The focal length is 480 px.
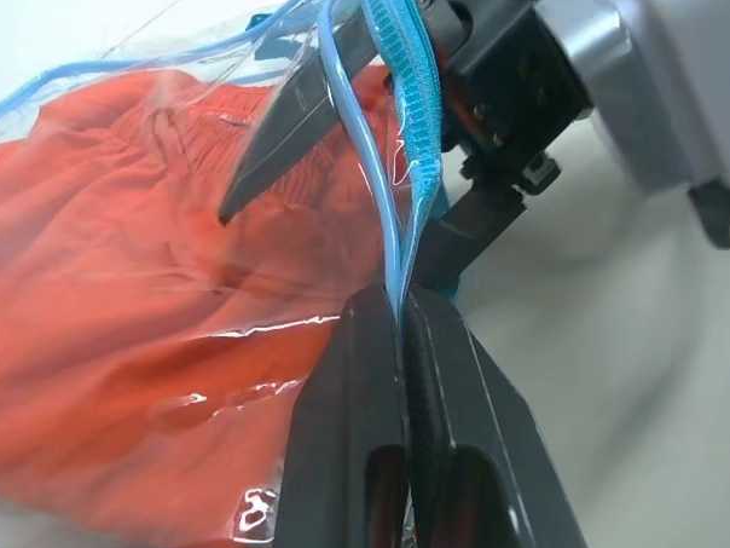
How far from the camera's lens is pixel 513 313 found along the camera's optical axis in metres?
0.170

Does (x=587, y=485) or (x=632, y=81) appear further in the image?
(x=587, y=485)

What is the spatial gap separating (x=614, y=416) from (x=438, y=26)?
0.129 metres

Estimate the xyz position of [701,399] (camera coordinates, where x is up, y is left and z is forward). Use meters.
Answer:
(-0.041, -0.109, 0.154)

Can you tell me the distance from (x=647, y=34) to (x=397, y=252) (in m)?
0.059

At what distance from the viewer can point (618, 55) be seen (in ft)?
0.289

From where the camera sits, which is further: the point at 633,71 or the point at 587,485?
the point at 587,485

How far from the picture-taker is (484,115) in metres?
0.122

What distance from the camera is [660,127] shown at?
0.093m

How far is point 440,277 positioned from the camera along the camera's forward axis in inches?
5.85

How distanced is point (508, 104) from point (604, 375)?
97 mm

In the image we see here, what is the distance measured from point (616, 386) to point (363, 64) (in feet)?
0.424

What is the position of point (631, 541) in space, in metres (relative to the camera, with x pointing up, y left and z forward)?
(-0.074, -0.074, 0.131)

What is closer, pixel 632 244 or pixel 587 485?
pixel 587 485

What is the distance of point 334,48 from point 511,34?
41 mm

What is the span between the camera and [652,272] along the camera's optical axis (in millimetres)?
185

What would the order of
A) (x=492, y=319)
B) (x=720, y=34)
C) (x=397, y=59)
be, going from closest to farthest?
1. (x=720, y=34)
2. (x=397, y=59)
3. (x=492, y=319)

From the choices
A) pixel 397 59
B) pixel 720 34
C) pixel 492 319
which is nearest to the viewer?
pixel 720 34

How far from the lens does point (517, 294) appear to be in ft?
0.573

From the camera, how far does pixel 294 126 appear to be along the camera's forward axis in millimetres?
115

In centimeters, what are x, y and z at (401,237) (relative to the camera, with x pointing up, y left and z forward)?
(0.8, -0.8, 10.3)

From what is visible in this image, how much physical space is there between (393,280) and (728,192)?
0.241 feet

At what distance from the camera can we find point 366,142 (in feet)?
0.357
